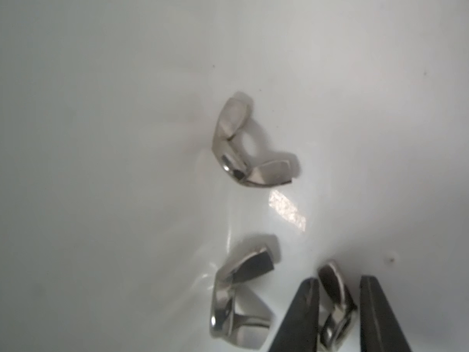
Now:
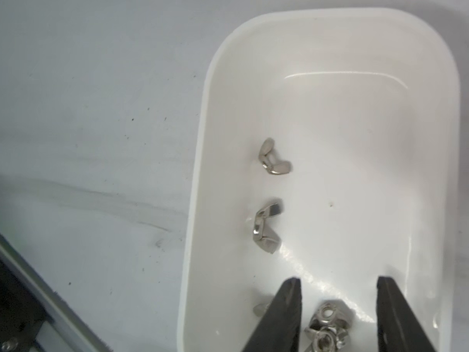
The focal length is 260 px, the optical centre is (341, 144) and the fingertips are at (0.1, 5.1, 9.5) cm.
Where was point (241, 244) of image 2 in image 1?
[189, 332]
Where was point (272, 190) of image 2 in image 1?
[254, 219]
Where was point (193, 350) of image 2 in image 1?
out of view
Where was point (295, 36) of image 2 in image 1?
out of view
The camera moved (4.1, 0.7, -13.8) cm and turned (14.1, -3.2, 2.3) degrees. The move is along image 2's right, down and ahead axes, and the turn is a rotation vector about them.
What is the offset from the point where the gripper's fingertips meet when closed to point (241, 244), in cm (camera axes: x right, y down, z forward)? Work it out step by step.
Match in image 1: (189, 332)
Lens distortion: small
Corrected for the turn = (189, 332) rotated by (-14.1, 3.2, -2.3) degrees = (183, 451)
Shift in y = 451 - 244 = 207 px
Pixels from centre = 451 - 144 = 307 px
Depth = (focal length * move down - pixels from centre * move ahead) / shift = (260 * 0.7 - 307 * (-13.8)) / 207 = (182 - (-4236.6)) / 207 = 4418.6 / 207 = 21.3 cm
Right of the camera ~ -8.2 cm
Down from the camera ~ 7.7 cm
Offset = (right, down, depth) - fingertips = (-8.2, 7.7, 21.3) - (0.1, 5.1, 9.5) = (-8.3, 2.6, 11.8) cm
If I closed now, would that point be between the fingertips? no
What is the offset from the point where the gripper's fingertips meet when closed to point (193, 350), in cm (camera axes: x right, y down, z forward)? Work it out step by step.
Match in image 1: out of view, so can't triangulate
Depth by eye ~ 18.0 cm
Right of the camera ~ -10.3 cm
Down from the camera ~ 13.3 cm
Offset = (right, down, depth) - fingertips = (-10.3, 13.3, 18.0) - (0.1, 5.1, 9.5) = (-10.4, 8.2, 8.5) cm
If I closed now, would that point be between the fingertips? no
